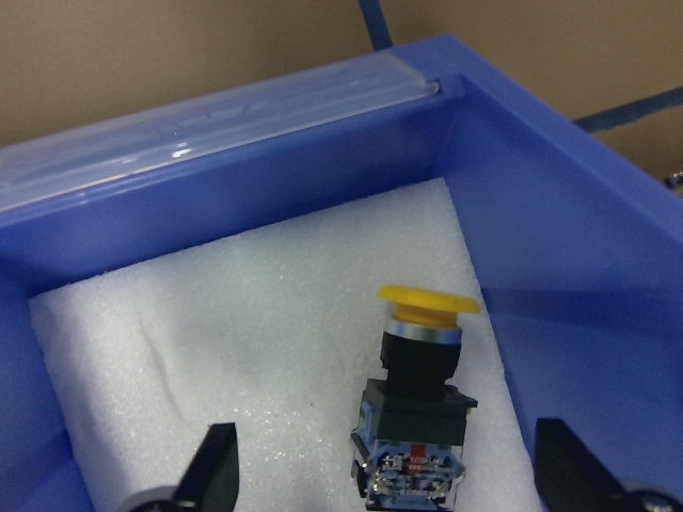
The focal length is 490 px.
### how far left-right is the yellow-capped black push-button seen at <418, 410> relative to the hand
13 mm to the right

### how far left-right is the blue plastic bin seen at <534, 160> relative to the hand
44 mm to the right

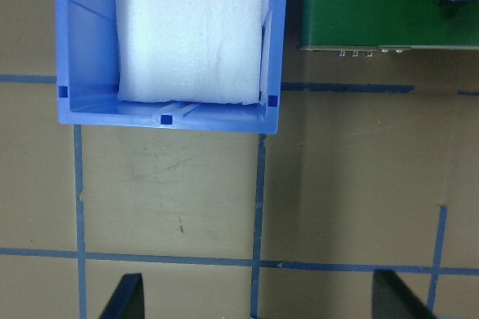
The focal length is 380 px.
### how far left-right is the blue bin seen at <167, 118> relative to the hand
66 mm to the left

